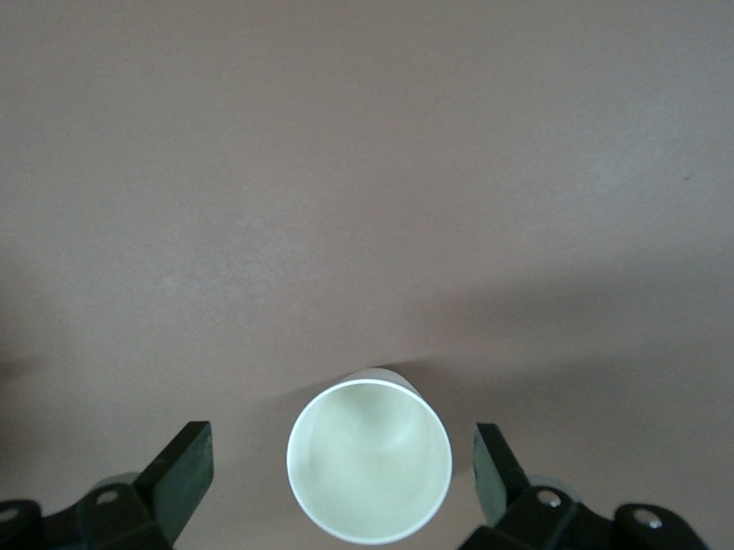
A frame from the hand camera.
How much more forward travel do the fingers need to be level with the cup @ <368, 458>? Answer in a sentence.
The remaining forward travel before the fingers are even with the cup @ <368, 458> is 11.0cm.
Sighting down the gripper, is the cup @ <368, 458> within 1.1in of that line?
nope
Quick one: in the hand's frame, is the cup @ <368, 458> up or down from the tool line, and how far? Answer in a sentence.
For the arm to point straight at the cup @ <368, 458>, its up/down shift in the gripper's own frame is 6.0cm down.
